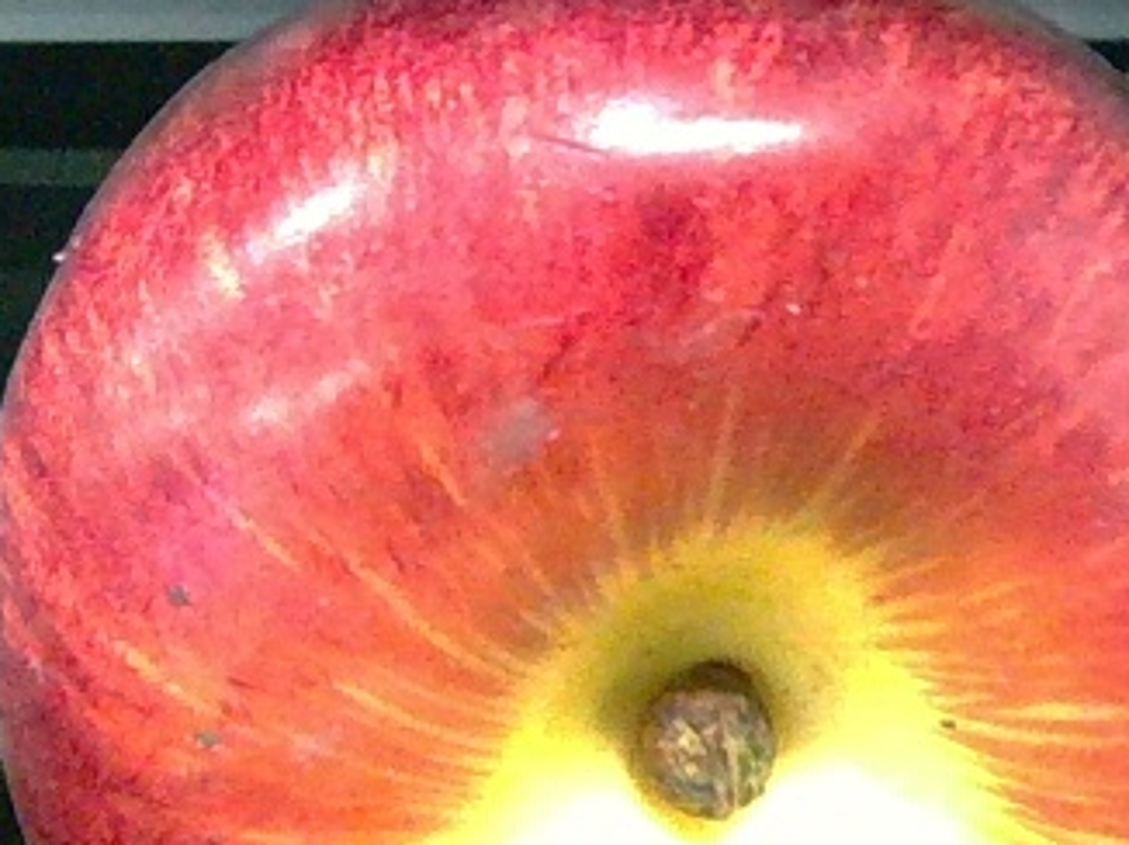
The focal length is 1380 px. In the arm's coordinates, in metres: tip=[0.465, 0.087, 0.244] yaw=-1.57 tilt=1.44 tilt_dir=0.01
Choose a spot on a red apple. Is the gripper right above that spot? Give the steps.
Red apple: at (704, 528)
Where the gripper would land: (638, 575)
Error right in the picture: about 0.002 m
Error up in the picture: about -0.025 m (as if seen from straight overhead; perspective puts the point's pixel above the landing spot)
Picture right, in the arm's axes = (cos(yaw), sin(yaw)) = (cos(-1.57), sin(-1.57)) = (0.001, -1.000)
Picture up, in the arm's axes = (-sin(yaw), cos(yaw)) = (1.000, 0.001)
Move = error right * picture right + error up * picture up = 0.002 * (0.001, -1.000) + (-0.025) * (1.000, 0.001) = (-0.025, -0.002) m
Goal = tip + move = (0.465, 0.087) + (-0.025, -0.002) = (0.440, 0.085) m
Distance to move = sqrt((-0.025)^2 + (-0.002)^2) = 0.025 m
Lined up (within 0.02 m)? 0.025 >= 0.02, so no
